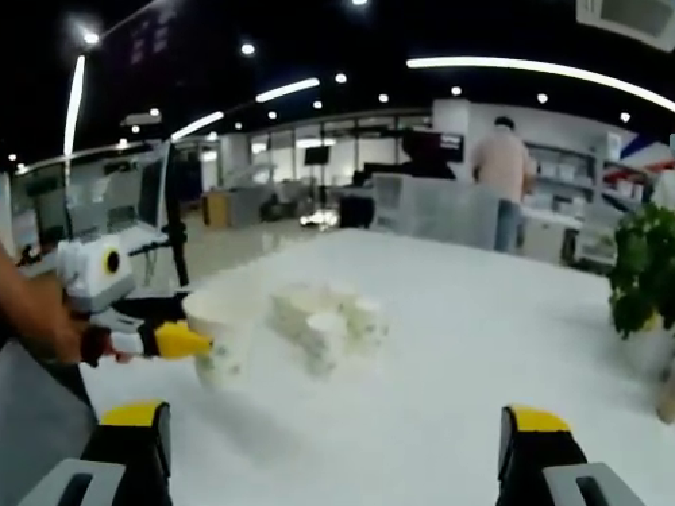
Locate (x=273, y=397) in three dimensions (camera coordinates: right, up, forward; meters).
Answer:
(-0.084, -0.187, 0.331)

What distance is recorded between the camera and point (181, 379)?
0.348m

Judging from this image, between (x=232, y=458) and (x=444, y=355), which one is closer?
(x=232, y=458)

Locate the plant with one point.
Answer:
[671,292]

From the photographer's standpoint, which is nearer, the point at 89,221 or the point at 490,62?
the point at 490,62

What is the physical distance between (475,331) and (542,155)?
187.33 inches

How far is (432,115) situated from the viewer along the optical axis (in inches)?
186.61

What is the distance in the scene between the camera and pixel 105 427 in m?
0.059

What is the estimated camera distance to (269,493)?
194 mm

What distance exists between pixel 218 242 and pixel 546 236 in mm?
4508

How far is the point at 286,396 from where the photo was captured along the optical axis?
1.100 feet

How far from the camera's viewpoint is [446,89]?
4336 millimetres

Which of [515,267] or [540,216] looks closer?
[515,267]

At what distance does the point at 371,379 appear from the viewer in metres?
0.367

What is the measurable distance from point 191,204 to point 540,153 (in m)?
6.785

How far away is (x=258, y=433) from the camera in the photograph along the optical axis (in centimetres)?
26.9

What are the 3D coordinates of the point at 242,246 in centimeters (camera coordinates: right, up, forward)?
(-142.6, 11.9, 413.3)

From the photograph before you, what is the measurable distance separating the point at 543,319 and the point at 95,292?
2.461ft
